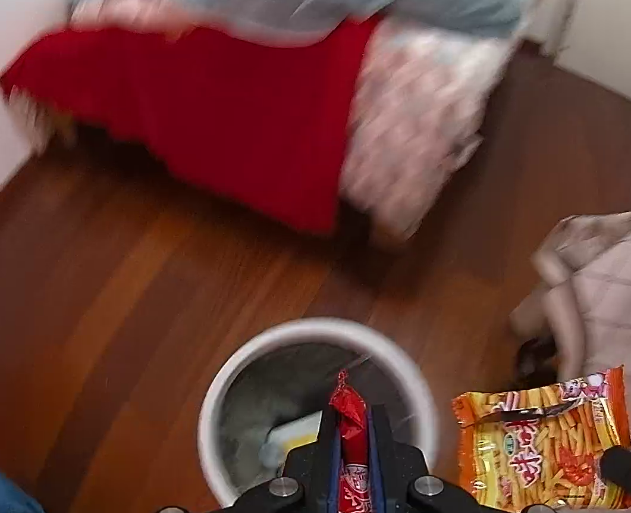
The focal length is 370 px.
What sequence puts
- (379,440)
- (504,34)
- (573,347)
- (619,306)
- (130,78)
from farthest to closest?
1. (130,78)
2. (504,34)
3. (573,347)
4. (619,306)
5. (379,440)

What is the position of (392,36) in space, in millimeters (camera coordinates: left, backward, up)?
(-99, -450, 321)

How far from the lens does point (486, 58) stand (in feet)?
1.497

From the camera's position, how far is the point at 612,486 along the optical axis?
0.368 ft

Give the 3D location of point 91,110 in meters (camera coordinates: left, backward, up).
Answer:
(0.639, -0.843, 0.442)

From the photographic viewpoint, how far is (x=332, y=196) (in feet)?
2.147

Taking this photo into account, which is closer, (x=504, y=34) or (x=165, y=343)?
(x=504, y=34)

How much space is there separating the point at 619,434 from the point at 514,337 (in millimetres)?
612

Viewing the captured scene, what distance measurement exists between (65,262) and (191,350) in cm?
52.2

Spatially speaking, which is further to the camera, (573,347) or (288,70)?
(288,70)

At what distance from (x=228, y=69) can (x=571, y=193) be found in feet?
3.407

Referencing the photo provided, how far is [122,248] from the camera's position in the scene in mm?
869

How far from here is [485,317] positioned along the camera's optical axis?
2.326 feet

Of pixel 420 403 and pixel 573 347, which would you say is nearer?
pixel 420 403

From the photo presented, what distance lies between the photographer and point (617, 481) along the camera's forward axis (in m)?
0.106

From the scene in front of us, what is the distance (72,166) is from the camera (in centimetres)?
113.9

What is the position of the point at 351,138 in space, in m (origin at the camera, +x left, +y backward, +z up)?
(-0.054, -0.563, 0.190)

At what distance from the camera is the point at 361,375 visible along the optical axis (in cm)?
43.9

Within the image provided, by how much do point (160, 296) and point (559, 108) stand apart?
1740mm

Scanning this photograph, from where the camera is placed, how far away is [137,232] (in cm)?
89.7

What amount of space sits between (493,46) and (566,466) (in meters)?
0.602

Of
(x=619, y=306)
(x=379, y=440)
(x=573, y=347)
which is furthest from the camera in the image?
(x=573, y=347)

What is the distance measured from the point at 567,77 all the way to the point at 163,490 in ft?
8.448
